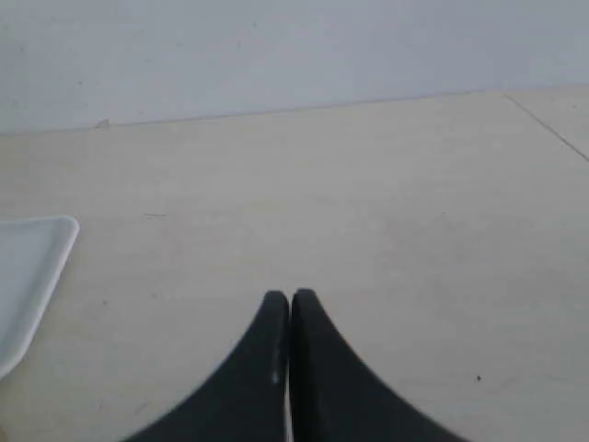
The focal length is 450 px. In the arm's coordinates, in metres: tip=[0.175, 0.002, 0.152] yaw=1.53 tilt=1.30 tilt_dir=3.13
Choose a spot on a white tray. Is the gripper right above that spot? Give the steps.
White tray: pixel (35, 246)
Spot straight below the gripper: below the image
Error right in the image ≈ -0.260 m
Error up in the image ≈ 0.254 m
Image right, in the arm's axes = (cos(yaw), sin(yaw)) = (cos(1.53), sin(1.53)) = (0.041, 0.999)
Image up, in the arm's axes = (-sin(yaw), cos(yaw)) = (-0.999, 0.041)
Move = error right × image right + error up × image up = -0.260 × (0.041, 0.999) + 0.254 × (-0.999, 0.041) = (-0.264, -0.249) m
New position = tip + move = (0.175, 0.002) + (-0.264, -0.249) = (-0.089, -0.247) m
Distance to move = √((-0.264)² + (-0.249)²) = 0.363 m
Lined up (within 0.02 m)? 0.363 ≥ 0.02, so no
